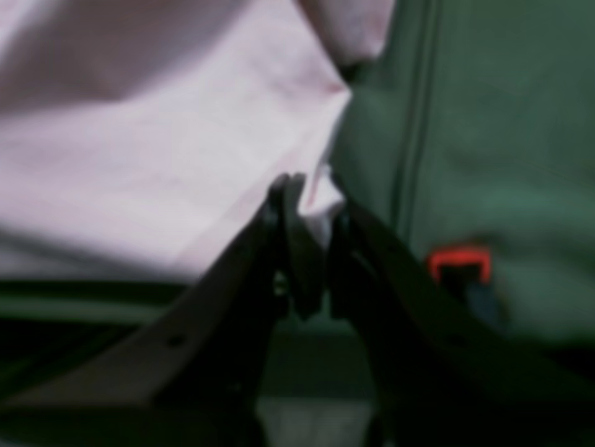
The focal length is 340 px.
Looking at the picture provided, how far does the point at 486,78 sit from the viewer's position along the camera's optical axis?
15.1 centimetres

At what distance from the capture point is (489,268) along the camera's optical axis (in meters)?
0.16

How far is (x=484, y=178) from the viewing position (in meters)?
0.15

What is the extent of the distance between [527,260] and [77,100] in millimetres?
219

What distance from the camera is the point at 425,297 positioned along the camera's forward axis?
66 mm

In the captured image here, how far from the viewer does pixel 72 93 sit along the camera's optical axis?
0.15 m

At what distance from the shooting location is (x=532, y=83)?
5.89 inches

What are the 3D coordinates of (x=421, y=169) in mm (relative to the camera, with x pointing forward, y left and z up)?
(157, -59, 25)

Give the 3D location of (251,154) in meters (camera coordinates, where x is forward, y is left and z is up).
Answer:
(0.148, 0.019, 0.030)

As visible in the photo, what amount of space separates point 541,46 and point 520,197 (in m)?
0.07

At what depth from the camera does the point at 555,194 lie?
15.3 centimetres

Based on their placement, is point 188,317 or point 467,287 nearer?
point 188,317

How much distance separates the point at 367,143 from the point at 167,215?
0.313 feet

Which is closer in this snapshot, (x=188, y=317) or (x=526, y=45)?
(x=188, y=317)

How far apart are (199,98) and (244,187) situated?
46 mm

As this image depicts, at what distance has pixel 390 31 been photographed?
5.99 inches

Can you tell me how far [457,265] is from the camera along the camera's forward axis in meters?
0.15

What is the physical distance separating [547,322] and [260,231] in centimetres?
15.5

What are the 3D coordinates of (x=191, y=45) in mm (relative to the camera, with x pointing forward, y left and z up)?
(150, 45, 77)

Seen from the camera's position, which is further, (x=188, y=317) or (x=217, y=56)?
(x=217, y=56)

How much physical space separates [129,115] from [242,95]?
0.170ft
